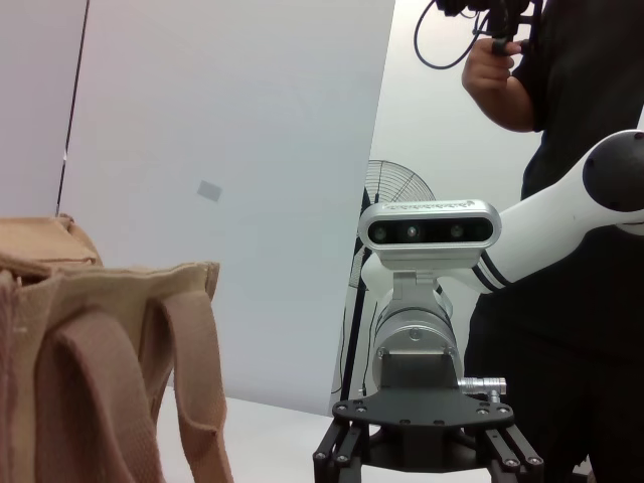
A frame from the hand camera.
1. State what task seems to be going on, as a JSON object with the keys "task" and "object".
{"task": "robot arm handling or approaching a bag", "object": "tan fabric bag"}
2. Q: distance between the spot at (x=337, y=271) and the person located at (x=574, y=151)? Reply in plain English.
Roughly 34cm.
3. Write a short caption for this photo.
Robot arm beside a tan bag
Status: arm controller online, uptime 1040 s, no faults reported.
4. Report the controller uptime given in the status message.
1040 s
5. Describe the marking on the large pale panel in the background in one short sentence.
It has a small grey four-sided patch on its otherwise plain surface.
